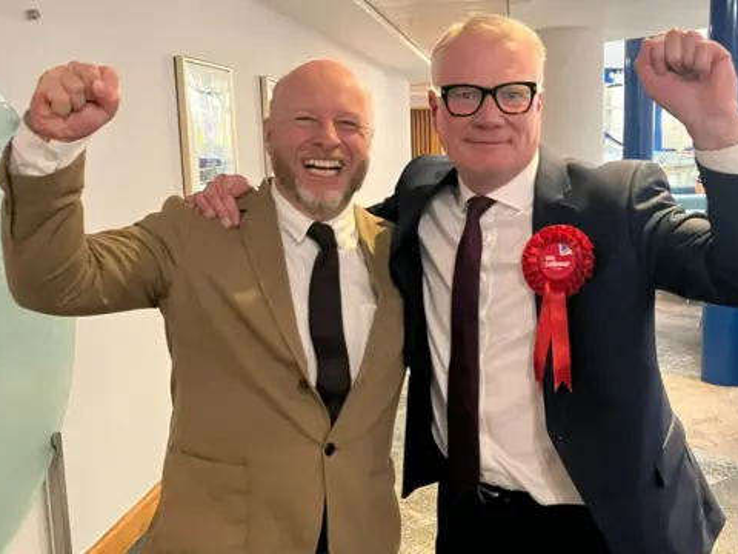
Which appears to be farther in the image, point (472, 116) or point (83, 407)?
point (83, 407)

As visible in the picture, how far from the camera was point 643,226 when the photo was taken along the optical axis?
147 centimetres

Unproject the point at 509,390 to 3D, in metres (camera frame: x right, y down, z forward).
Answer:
(0.26, 0.21, 1.57)

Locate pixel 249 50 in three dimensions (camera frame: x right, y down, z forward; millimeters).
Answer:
(-682, -1301, 4884)

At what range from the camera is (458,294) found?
158cm

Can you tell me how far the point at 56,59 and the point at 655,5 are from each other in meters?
4.86

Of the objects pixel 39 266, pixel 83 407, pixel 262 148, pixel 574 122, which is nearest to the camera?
pixel 39 266

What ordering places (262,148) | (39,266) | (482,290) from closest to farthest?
(39,266) → (482,290) → (262,148)

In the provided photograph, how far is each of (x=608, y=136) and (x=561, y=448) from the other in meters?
14.3

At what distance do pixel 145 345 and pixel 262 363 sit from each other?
6.98 ft

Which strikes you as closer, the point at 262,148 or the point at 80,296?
the point at 80,296

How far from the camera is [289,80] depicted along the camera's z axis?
173 centimetres

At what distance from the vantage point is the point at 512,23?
1590 mm

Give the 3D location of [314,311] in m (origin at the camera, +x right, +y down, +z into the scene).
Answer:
(-0.10, 0.06, 1.58)

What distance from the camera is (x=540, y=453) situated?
1565 mm

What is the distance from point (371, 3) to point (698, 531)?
4670 millimetres

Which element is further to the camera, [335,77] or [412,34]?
[412,34]

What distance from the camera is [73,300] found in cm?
143

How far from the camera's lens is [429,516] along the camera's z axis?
3507 millimetres

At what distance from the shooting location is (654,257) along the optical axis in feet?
4.78

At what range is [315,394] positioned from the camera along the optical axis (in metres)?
1.51

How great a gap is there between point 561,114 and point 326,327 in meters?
6.17

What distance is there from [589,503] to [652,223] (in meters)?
0.51
